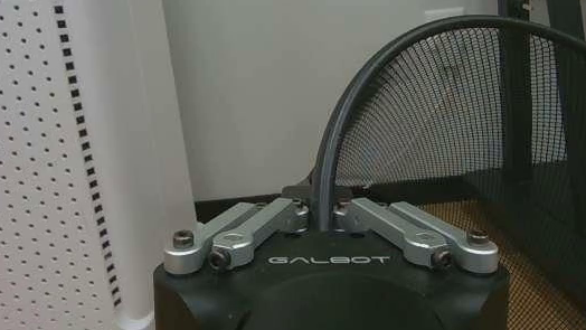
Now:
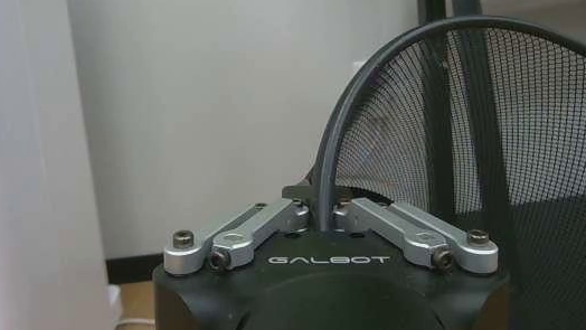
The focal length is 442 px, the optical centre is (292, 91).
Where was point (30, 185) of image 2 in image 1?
[137, 118]
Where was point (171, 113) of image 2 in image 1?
[245, 64]
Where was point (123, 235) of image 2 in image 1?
[202, 181]
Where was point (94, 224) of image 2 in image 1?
[184, 163]
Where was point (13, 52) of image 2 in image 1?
out of view
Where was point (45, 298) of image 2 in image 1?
[153, 222]
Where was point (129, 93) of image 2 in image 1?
[205, 45]
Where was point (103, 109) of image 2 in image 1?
[181, 61]
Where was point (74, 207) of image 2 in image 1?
[169, 145]
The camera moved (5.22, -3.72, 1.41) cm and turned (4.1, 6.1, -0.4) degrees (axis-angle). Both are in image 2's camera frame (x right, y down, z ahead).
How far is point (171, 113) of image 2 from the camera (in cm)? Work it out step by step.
Match in image 1: (245, 64)
Lens distortion: small
Corrected for the turn = (245, 64) rotated by (-4.1, -6.1, 0.4) degrees = (197, 95)
Parallax in x = 197 - 171 = 26 px
Pixels from centre = 197 - 292 = -95 px
Depth = (focal length * move right - pixels from centre * move ahead) / parallax = (442 * 5.22 - (-95) * 1.41) / 26 = (2307.24 - (-133.95)) / 26 = 2441.19 / 26 = 93.9 cm
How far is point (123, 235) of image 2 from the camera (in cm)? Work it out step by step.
Match in image 1: (202, 181)
Lens distortion: small
Corrected for the turn = (202, 181) rotated by (-4.1, -6.1, 0.4) degrees = (149, 217)
Parallax in x = 149 - 123 = 26 px
Pixels from centre = 149 - 292 = -143 px
Depth = (focal length * move right - pixels from centre * move ahead) / parallax = (442 * 5.22 - (-143) * 1.41) / 26 = (2307.24 - (-201.63)) / 26 = 2508.87 / 26 = 96.5 cm
